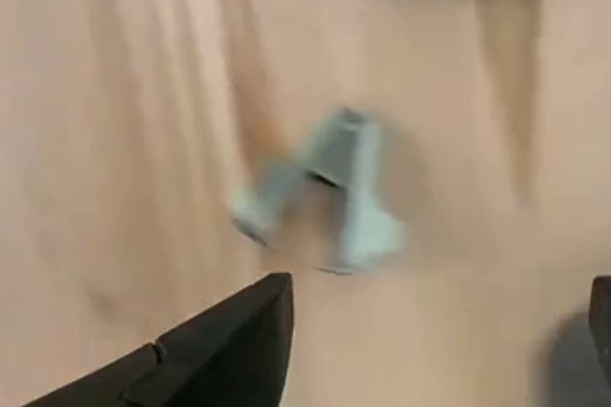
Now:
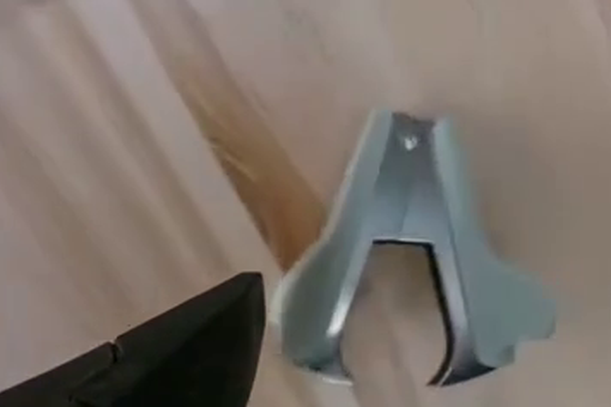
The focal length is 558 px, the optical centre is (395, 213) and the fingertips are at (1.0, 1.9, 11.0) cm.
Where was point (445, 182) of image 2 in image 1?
[362, 157]
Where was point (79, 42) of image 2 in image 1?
[180, 3]
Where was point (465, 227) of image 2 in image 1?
[366, 187]
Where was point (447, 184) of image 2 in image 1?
[362, 158]
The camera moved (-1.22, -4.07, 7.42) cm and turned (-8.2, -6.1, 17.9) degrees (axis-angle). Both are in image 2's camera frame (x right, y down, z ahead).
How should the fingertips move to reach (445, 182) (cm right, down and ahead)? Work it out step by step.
Same point in image 1: (362, 157)
Lens distortion: small
With the camera's turn undone = (362, 157) rotated by (8.2, 6.1, -17.9) degrees = (392, 80)
Disparity in y = 80 - 182 = -102 px
Pixels from centre = 80 - 213 = -133 px
Depth = (focal length * move down - pixels from centre * move ahead) / disparity = (558 * (-4.07) - (-133) * 7.42) / (-102) = (-2271.06 - (-986.86)) / (-102) = -1284.2 / (-102) = 12.6 cm
Right of the camera = (x - centre x) * depth / focal length = (445 - 395) * 12.6 / 558 = 1.1 cm
Down from the camera = (y - centre y) * depth / focal length = (182 - 213) * 12.6 / 558 = -0.7 cm
Offset = (right, down, depth) - fingertips = (1.1, -0.7, 12.6) - (1.0, 1.9, 11.0) = (0.1, -2.6, 1.6) cm
Would closing now pinch that exact spot? no
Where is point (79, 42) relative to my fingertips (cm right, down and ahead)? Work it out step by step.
Same point in image 1: (180, 3)
Lens distortion: small
With the camera's turn undone = (180, 3) rotated by (8.2, 6.1, -17.9) degrees = (169, -11)
Disparity in x = 169 - 79 = 90 px
Pixels from centre = 169 - 395 = -226 px
Depth = (focal length * move right - pixels from centre * move ahead) / disparity = (558 * (-1.22) - (-226) * 7.42) / 90 = (-680.76 - (-1676.92)) / 90 = 996.16 / 90 = 11.1 cm
Right of the camera = (x - centre x) * depth / focal length = (79 - 395) * 11.1 / 558 = -6.3 cm
Down from the camera = (y - centre y) * depth / focal length = (42 - 213) * 11.1 / 558 = -3.4 cm
Offset = (right, down, depth) - fingertips = (-6.3, -3.4, 11.1) - (1.0, 1.9, 11.0) = (-7.3, -5.3, 0.1) cm
Would closing now pinch that exact spot? no
